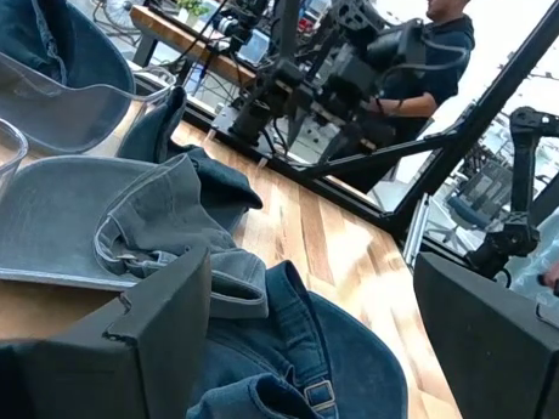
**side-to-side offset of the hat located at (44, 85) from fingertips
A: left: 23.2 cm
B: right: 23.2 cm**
A

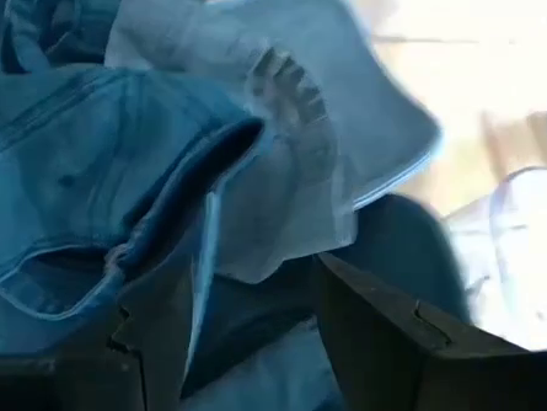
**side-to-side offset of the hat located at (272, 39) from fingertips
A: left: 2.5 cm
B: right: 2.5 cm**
B

